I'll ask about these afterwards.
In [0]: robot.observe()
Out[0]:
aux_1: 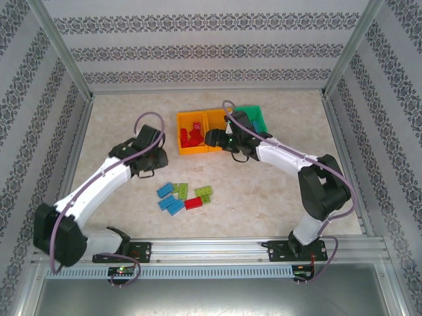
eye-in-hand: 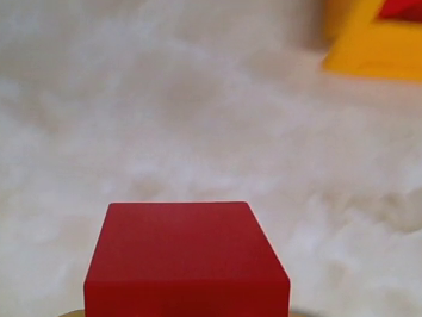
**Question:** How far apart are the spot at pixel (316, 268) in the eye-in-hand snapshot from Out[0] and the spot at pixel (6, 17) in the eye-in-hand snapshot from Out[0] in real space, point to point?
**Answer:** Somewhere around 197 millimeters.

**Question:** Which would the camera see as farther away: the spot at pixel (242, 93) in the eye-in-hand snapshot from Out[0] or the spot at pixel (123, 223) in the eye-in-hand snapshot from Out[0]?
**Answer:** The farther one is the spot at pixel (242, 93) in the eye-in-hand snapshot from Out[0].

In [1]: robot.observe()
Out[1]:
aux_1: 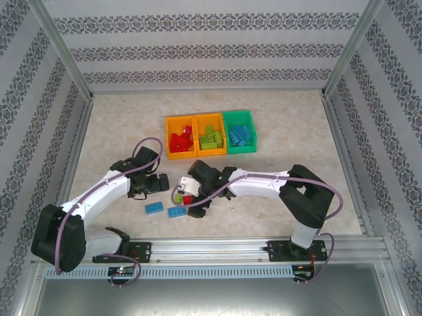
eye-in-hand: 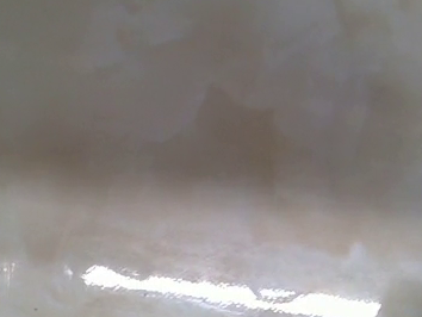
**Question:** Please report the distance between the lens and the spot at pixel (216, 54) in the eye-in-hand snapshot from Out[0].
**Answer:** Its depth is about 238 millimeters.

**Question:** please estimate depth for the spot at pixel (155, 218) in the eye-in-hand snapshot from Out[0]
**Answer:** Its depth is about 95 millimeters.

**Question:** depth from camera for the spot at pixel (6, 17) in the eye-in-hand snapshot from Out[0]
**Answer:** Somewhere near 215 millimeters.

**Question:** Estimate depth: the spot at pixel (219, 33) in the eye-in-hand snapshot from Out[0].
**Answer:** Somewhere near 239 millimeters.

